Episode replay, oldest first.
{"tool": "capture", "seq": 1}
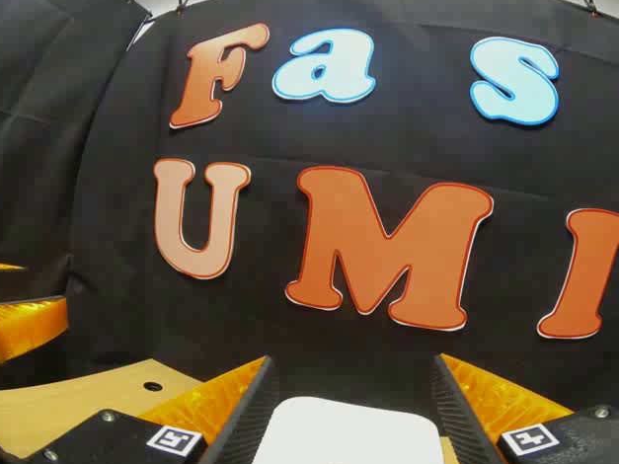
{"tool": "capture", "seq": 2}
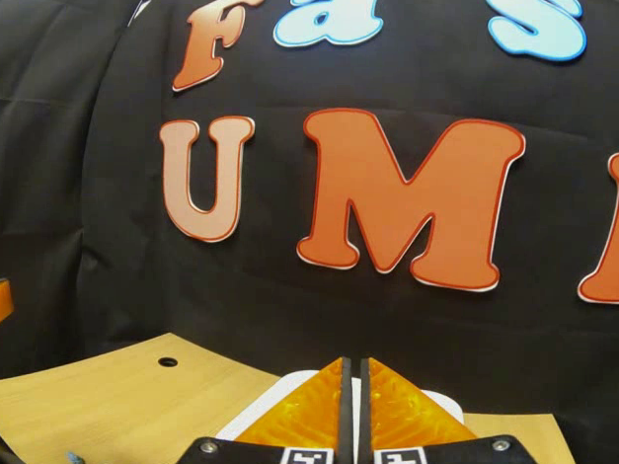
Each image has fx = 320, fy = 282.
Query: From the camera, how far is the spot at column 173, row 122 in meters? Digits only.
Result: 0.678
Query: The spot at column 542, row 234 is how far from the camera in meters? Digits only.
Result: 0.374
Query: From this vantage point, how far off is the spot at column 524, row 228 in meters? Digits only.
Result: 0.385
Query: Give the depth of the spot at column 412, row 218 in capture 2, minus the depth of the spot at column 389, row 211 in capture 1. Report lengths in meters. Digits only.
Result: -0.069
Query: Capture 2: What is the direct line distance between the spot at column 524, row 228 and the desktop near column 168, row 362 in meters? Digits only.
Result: 0.872
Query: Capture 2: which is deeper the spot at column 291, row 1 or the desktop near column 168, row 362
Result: desktop near column 168, row 362
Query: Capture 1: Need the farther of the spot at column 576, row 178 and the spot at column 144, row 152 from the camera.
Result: spot at column 144, row 152
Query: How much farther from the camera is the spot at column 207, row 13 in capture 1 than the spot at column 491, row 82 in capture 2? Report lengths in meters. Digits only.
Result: 0.343
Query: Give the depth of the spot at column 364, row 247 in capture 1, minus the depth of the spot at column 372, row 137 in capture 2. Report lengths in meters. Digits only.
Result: 0.081
